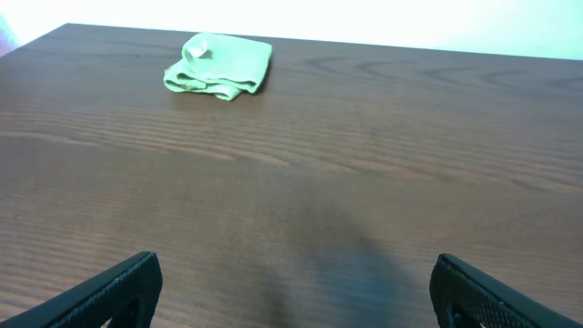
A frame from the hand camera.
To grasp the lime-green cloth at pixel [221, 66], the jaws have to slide left.
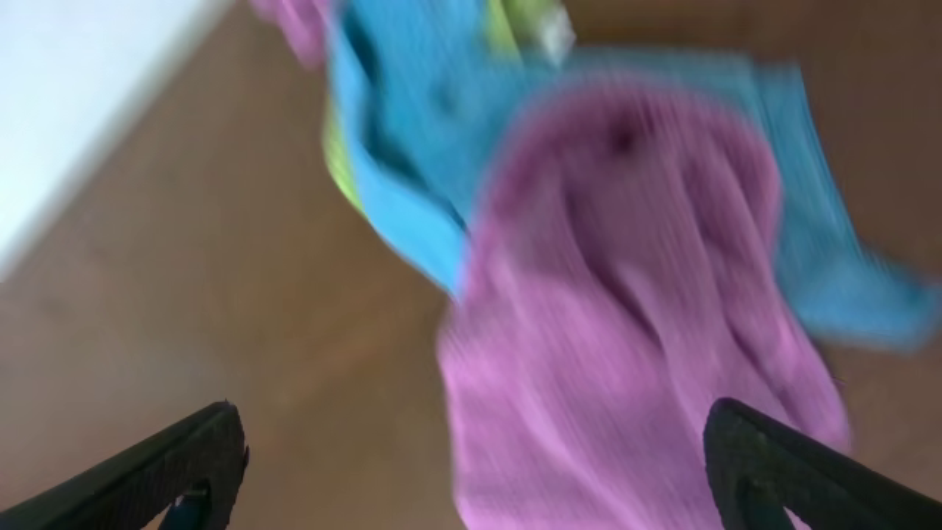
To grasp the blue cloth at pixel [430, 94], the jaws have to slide left.
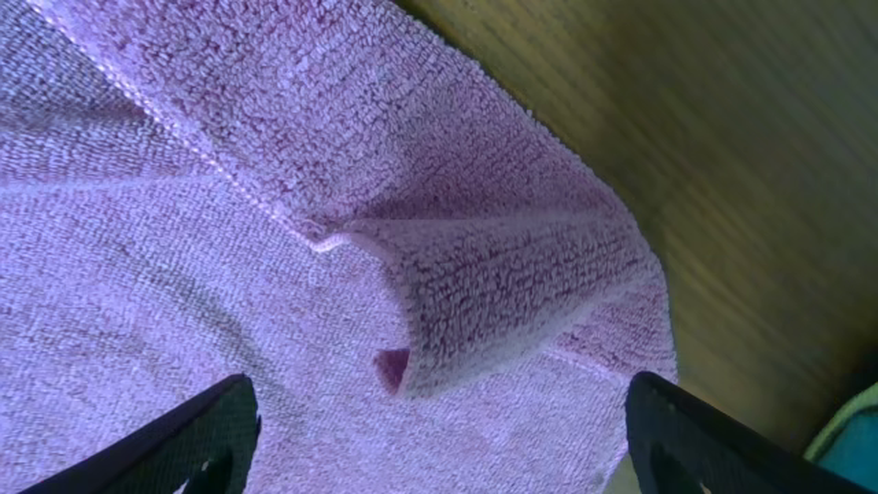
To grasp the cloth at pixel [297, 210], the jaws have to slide left.
